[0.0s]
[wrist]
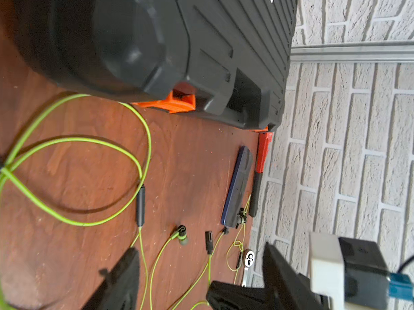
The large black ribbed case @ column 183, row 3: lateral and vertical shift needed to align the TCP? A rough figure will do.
left by 1 cm / up by 9 cm

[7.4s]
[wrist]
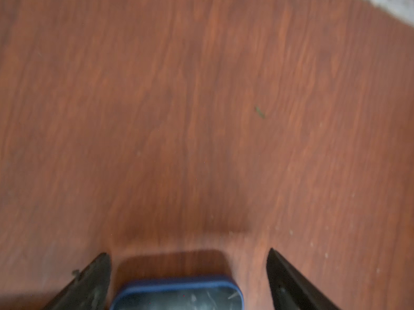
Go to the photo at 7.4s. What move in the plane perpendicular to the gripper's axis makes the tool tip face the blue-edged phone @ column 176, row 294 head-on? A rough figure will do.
left by 1 cm / down by 2 cm

